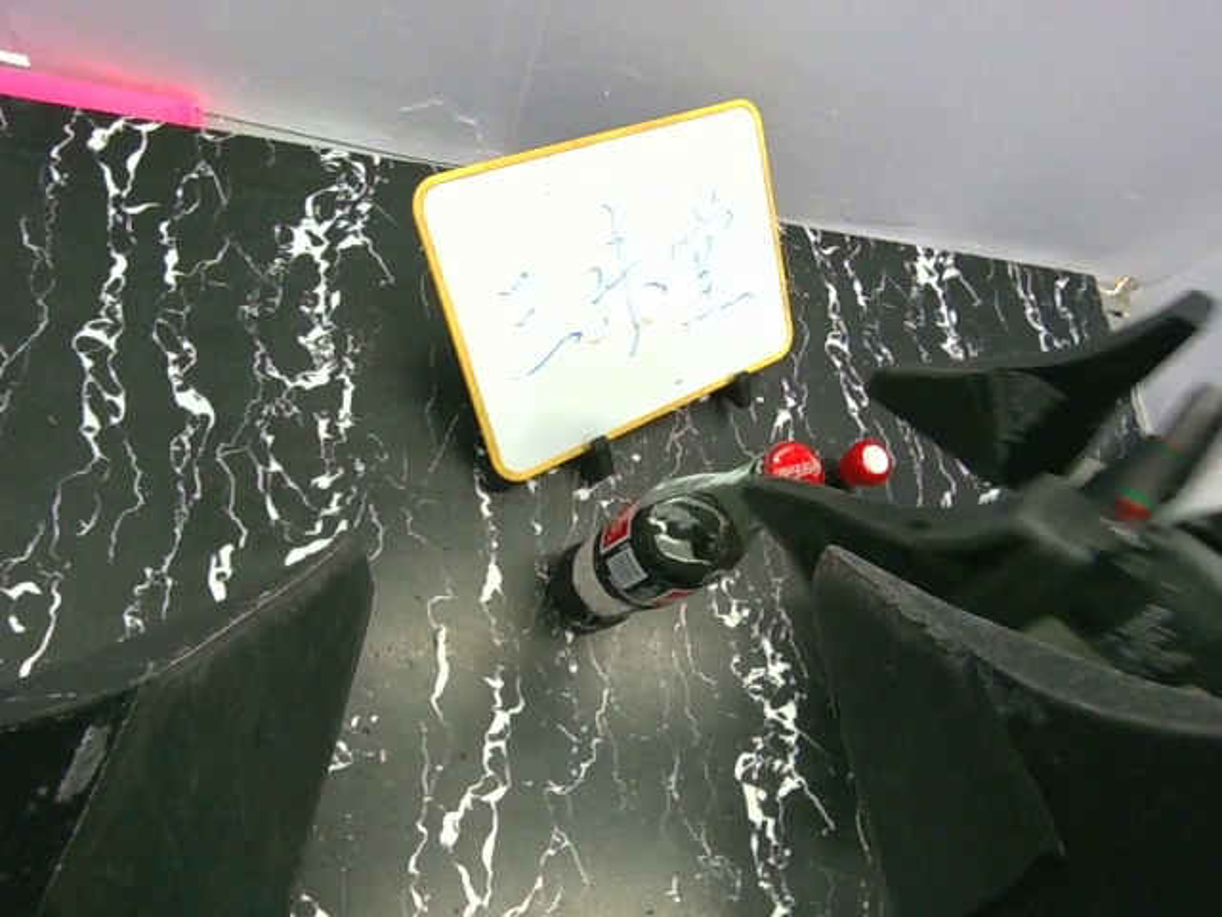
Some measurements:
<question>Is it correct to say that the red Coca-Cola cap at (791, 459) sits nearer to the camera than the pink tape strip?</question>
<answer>Yes.</answer>
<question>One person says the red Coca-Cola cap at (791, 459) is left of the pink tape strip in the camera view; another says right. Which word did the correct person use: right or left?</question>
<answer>Right.</answer>
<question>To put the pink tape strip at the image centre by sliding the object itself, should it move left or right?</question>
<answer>Right.</answer>
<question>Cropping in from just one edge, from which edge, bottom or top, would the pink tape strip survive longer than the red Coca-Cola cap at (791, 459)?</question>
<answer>Bottom.</answer>
